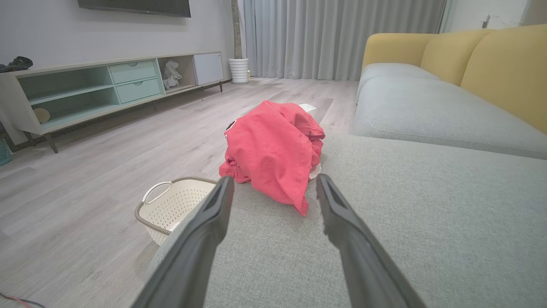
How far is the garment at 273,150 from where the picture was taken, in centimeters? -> 29.3 centimeters
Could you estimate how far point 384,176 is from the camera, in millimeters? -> 337 millimeters
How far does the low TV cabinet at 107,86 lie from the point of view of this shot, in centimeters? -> 155.0 centimeters
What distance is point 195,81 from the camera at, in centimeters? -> 238.4 centimeters
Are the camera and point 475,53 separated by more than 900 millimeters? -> Yep
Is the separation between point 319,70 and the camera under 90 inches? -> Nope
